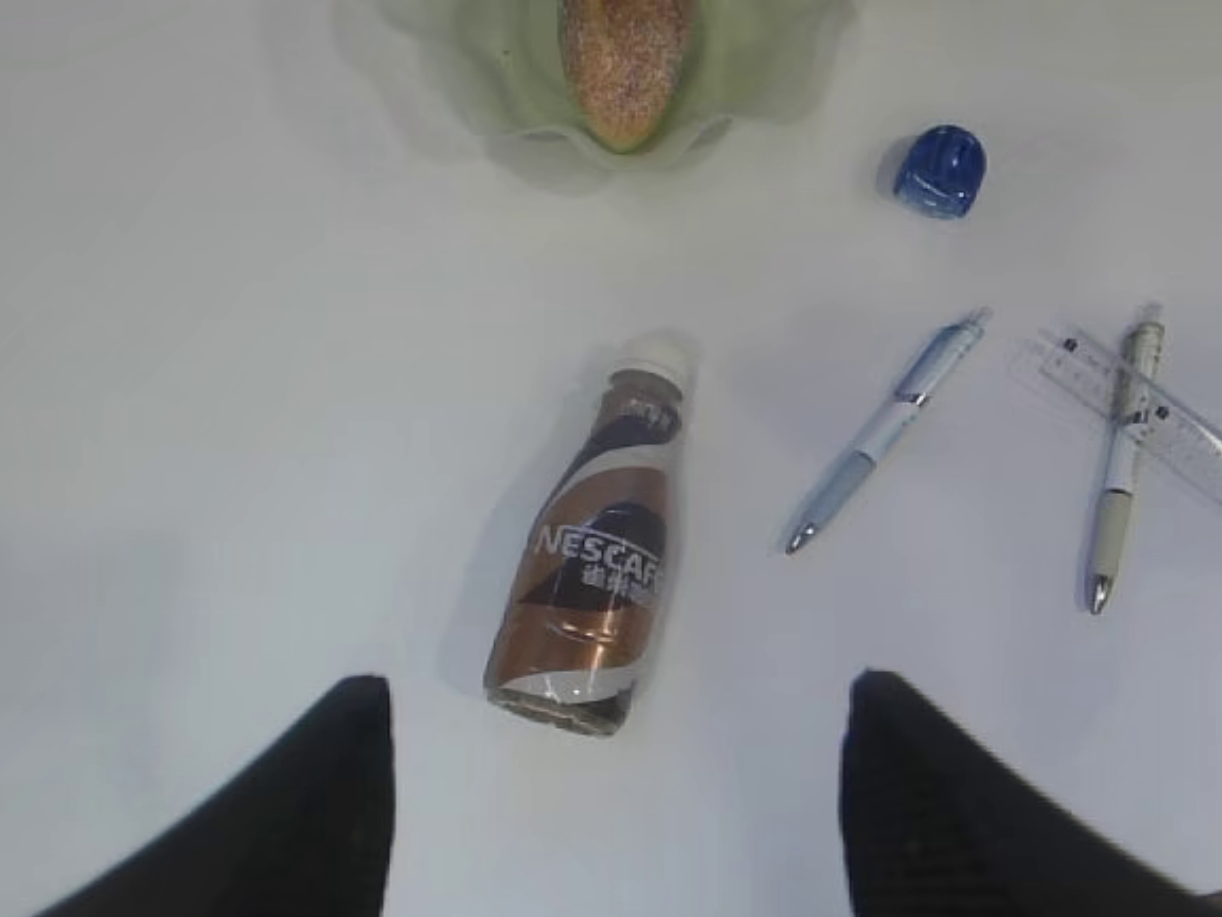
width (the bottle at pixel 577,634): 5.2 centimetres.
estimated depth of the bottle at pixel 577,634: 38.6 centimetres.
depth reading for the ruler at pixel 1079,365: 47.8 centimetres.
